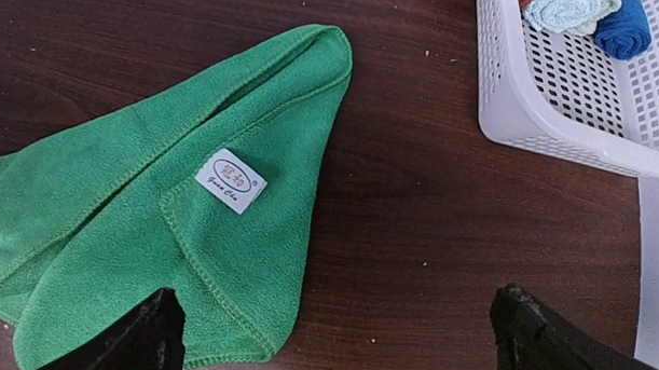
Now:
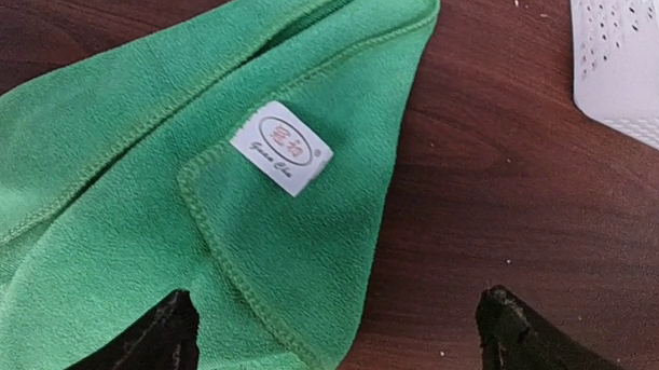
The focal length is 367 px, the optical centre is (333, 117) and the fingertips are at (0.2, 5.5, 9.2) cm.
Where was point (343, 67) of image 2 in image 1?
[274, 121]
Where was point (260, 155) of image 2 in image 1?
[214, 185]
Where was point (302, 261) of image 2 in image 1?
[251, 263]
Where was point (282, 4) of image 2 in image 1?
[228, 78]
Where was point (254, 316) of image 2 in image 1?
[217, 304]
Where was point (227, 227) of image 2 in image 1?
[194, 236]
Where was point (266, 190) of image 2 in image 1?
[221, 210]
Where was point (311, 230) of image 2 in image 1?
[255, 240]
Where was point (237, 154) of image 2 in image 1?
[199, 186]
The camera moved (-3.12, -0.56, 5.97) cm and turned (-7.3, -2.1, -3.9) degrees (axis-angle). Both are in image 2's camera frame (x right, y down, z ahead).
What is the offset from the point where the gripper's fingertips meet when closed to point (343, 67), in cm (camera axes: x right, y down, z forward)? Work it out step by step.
In image 1: (274, 121)
Lens distortion: small
Without the rotation = (274, 121) rotated by (7.3, 2.1, 3.9) degrees = (289, 71)
Shift in x = 289 − 343 = -54 px
Pixels from centre = 289 − 333 = -44 px
Depth = (focal length × move right − pixels from centre × move ahead) / shift = (367 × (-3.12) − (-44) × 5.97) / (-54) = (-1145.04 − (-262.68)) / (-54) = -882.36 / (-54) = 16.3 cm
Right of the camera = (x − centre x) × depth / focal length = (343 − 333) × 16.3 / 367 = 0.4 cm
Down from the camera = (y − centre y) × depth / focal length = (67 − 117) × 16.3 / 367 = -2.2 cm
Offset = (right, down, depth) − fingertips = (0.4, -2.2, 16.3) − (0.2, 5.5, 9.2) = (0.2, -7.7, 7.1) cm
If I closed now, would that point be between the fingertips? no
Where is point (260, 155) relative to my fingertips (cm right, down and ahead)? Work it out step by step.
In image 1: (214, 185)
Lens distortion: too large to triangulate
Estimated depth ≈ 13.6 cm
Right of the camera = (x − centre x) × depth / focal length = (260 − 333) × 13.6 / 367 = -2.7 cm
Down from the camera = (y − centre y) × depth / focal length = (155 − 117) × 13.6 / 367 = 1.4 cm
Offset = (right, down, depth) − fingertips = (-2.7, 1.4, 13.6) − (0.2, 5.5, 9.2) = (-2.9, -4.1, 4.4) cm
If I closed now, would that point be between the fingertips? no
